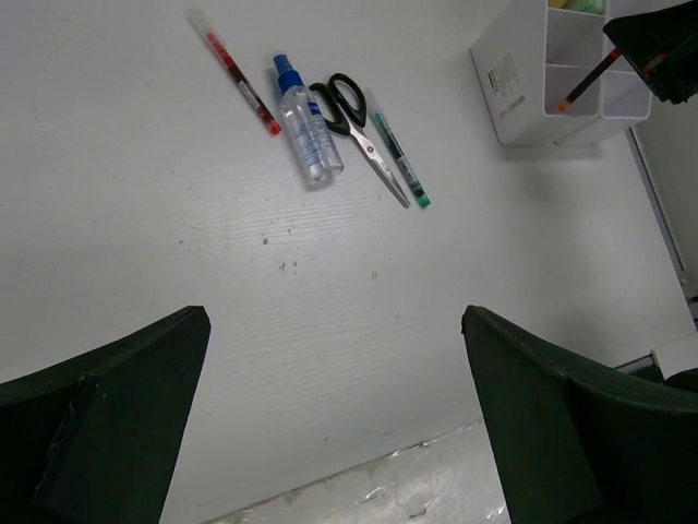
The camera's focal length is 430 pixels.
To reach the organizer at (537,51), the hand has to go right.
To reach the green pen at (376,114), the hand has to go right.
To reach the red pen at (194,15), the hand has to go left.
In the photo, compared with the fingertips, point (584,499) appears lower.
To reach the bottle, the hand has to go left.
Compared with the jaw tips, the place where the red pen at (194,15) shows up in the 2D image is higher.
